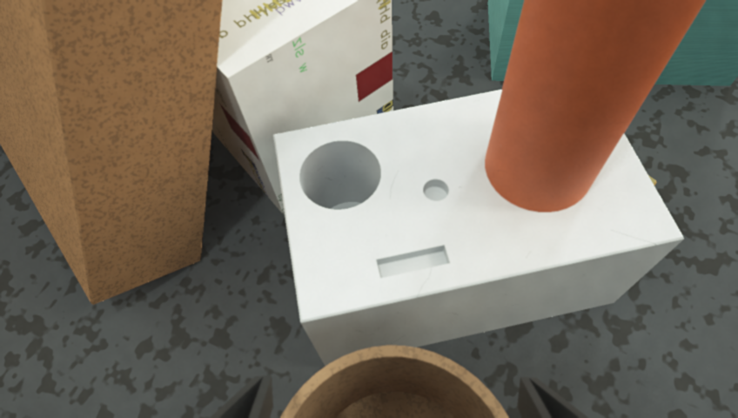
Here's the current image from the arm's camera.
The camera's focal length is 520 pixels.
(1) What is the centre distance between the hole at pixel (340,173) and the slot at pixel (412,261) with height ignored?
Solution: 1.3 in
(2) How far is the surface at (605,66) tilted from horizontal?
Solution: 90°
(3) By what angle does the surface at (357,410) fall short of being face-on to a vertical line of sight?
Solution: 0°
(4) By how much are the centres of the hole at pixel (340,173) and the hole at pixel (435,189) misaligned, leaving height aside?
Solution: 1.1 in
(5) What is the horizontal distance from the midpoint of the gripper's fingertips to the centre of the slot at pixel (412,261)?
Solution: 1.4 in
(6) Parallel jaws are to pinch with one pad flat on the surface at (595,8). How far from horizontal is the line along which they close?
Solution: 0°
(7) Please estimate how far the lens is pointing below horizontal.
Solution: 61°
